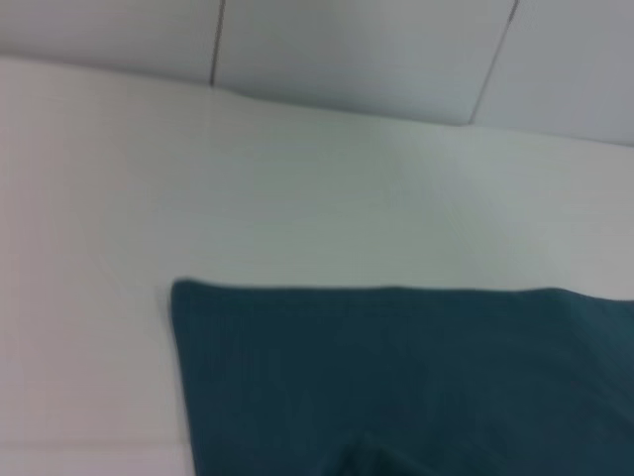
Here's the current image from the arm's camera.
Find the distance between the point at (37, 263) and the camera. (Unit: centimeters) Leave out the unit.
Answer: 40.8
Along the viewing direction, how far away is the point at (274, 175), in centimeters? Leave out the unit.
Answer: 60.9
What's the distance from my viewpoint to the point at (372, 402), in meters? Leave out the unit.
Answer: 0.366
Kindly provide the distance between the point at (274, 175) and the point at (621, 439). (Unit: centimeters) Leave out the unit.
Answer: 37.5
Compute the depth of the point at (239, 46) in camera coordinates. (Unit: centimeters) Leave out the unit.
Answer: 76.4
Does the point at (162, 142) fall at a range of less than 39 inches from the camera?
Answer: yep
